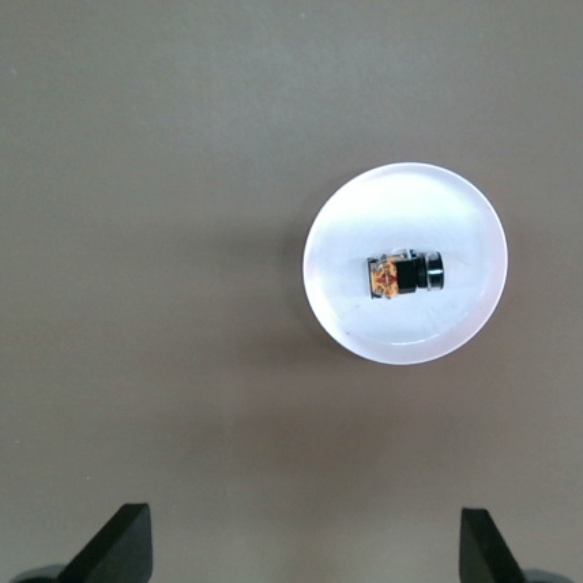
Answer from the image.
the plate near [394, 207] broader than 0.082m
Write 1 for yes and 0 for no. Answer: 1
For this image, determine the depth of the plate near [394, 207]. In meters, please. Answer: Approx. 0.475m.
